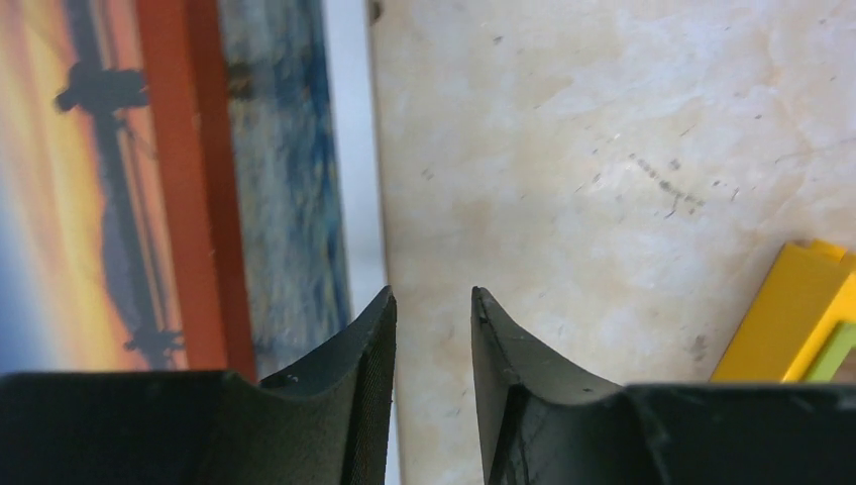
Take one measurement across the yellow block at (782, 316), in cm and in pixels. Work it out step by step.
Real size ≈ 2.8 cm
Edge pixels: (754, 301), (825, 340)
Size in pixels = √((825 − 754)² + (340 − 301)²) = 81 px
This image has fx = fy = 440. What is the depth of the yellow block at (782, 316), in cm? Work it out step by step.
Distance from the camera = focal length × real size ÷ size in pixels = 440 × 2.8 ÷ 81 = 15.2 cm
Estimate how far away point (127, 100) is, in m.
0.184
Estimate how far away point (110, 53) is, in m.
0.180
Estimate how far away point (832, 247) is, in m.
0.145
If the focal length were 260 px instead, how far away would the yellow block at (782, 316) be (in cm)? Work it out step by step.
Distance from the camera = focal length × real size ÷ size in pixels = 260 × 2.8 ÷ 81 = 9.0 cm
